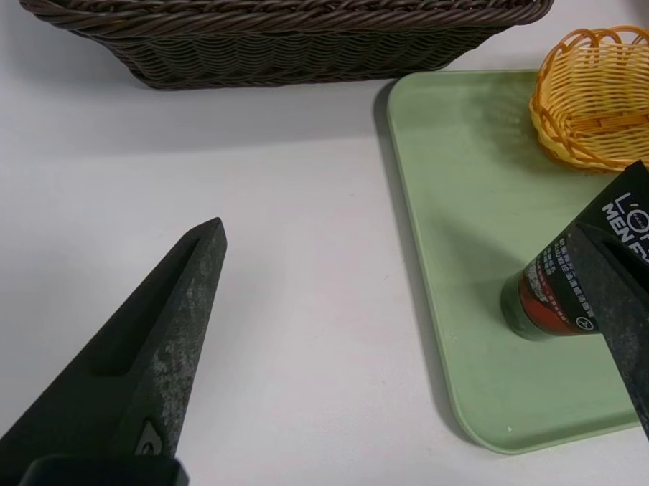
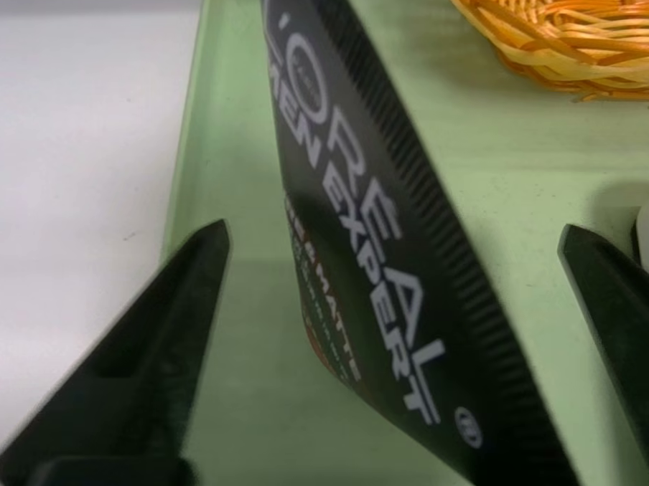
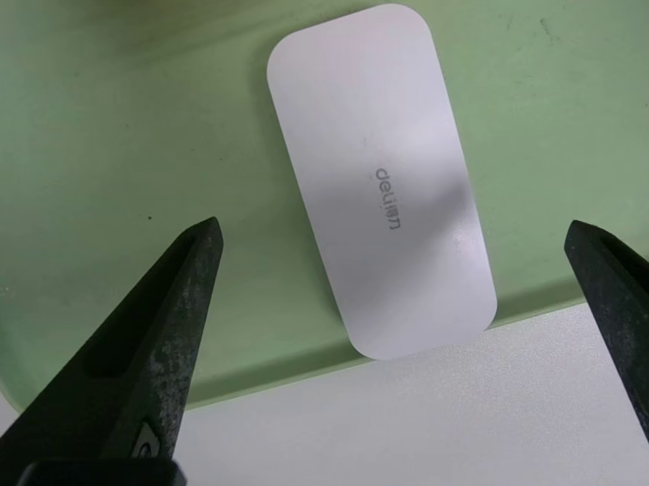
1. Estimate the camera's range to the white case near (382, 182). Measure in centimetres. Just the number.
16.6
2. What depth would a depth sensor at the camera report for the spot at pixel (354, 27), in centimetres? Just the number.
16.3
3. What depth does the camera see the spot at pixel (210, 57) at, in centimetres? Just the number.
19.5
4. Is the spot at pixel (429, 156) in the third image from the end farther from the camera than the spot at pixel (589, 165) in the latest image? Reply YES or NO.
YES
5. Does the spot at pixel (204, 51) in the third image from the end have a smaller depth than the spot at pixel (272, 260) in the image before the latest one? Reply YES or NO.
NO
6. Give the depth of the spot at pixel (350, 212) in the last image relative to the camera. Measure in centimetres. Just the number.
16.9
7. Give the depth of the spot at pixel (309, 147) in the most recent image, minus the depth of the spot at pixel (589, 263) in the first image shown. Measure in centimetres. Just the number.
6.2
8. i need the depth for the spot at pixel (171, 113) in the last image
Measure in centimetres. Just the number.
20.0
